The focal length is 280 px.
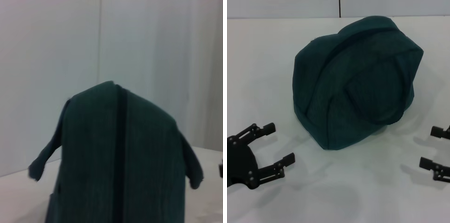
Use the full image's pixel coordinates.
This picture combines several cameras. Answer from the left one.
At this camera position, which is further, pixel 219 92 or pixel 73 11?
pixel 219 92

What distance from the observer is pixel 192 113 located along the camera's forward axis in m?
1.33

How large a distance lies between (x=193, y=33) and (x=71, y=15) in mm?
745

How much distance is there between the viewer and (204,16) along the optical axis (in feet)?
4.20

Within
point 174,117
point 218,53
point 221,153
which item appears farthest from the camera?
point 218,53

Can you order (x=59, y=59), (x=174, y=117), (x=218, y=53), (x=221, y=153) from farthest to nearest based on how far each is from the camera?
(x=218, y=53) > (x=174, y=117) > (x=221, y=153) > (x=59, y=59)

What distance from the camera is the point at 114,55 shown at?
0.78 metres

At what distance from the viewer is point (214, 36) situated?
4.595 feet

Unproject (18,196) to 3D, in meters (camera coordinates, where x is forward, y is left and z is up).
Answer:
(0.469, 0.153, -0.140)

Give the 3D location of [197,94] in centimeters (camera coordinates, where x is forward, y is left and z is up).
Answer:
(134.7, -40.6, 8.3)

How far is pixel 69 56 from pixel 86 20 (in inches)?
4.00

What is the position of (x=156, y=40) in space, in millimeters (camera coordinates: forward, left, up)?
(957, -151, 241)

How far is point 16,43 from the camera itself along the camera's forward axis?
1.725 ft

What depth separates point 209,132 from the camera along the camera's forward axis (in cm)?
146.6

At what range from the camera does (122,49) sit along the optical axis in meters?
0.80

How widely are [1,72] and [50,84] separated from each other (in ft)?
0.38

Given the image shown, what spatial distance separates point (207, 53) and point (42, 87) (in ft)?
3.41

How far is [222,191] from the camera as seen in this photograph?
54.1 centimetres

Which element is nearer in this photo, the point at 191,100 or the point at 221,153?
the point at 221,153

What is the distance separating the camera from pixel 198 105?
138.5 centimetres

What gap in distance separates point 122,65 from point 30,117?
1.110 feet

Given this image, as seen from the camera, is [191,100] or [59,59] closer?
[59,59]

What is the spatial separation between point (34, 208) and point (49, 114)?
0.754 feet
